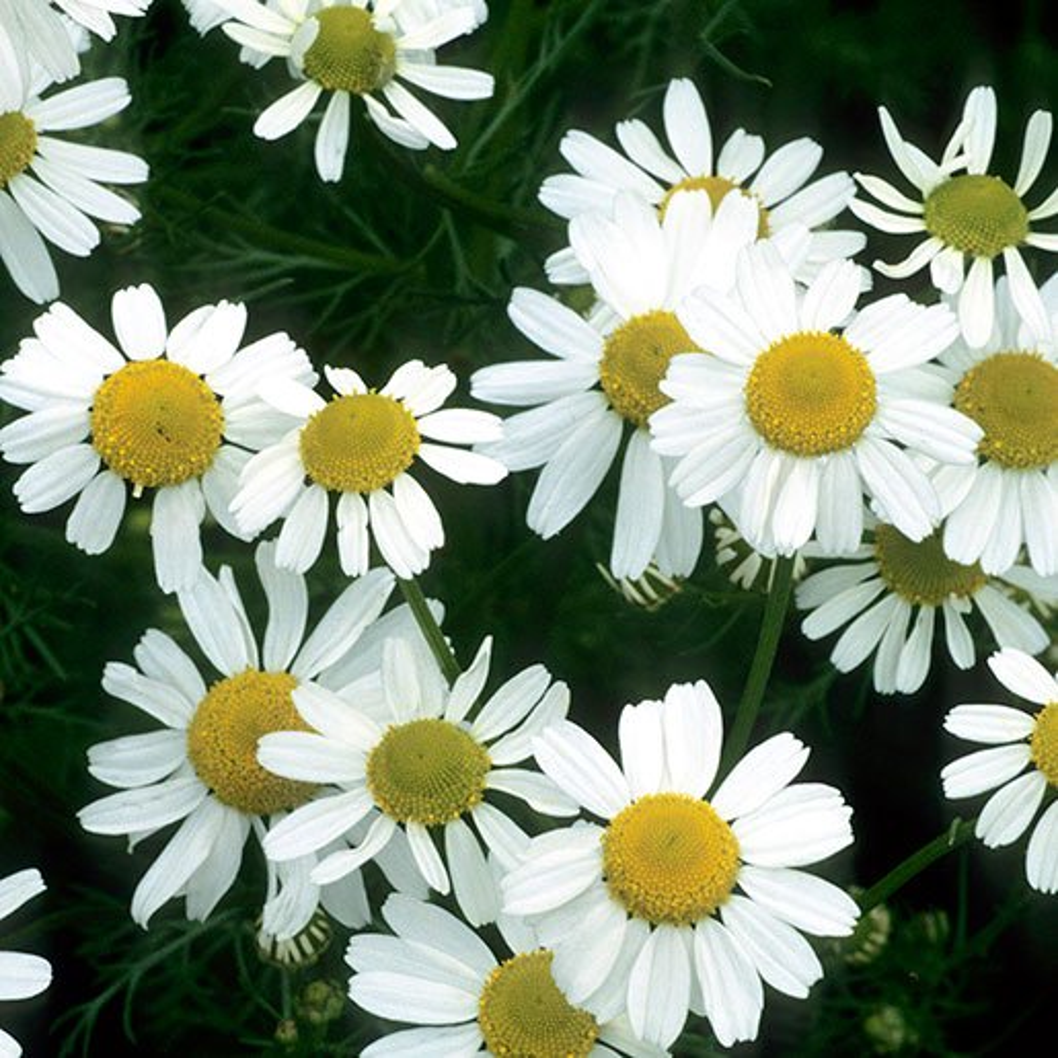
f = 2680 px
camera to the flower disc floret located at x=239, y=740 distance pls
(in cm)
17.5 centimeters.
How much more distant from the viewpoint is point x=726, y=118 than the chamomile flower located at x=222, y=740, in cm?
6.7 centimeters.
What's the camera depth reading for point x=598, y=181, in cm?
19.7 centimeters.
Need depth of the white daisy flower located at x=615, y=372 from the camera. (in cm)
17.6 centimeters.
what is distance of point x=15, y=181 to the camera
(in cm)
19.3 centimeters.
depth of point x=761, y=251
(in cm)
17.0 centimeters.
